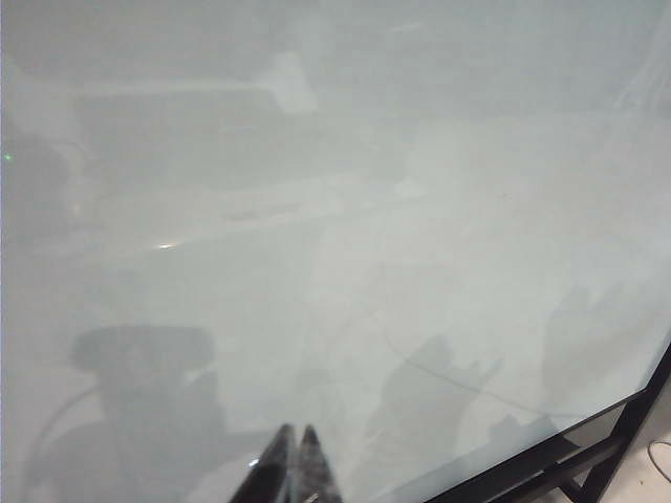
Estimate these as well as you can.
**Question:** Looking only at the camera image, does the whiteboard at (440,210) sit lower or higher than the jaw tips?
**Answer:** The whiteboard at (440,210) is higher in the camera image.

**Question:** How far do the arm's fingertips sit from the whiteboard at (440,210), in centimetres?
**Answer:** 30.4 centimetres away.

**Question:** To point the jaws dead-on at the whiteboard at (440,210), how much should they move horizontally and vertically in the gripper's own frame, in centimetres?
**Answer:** Shift 8.3 centimetres right and 7.4 centimetres down.

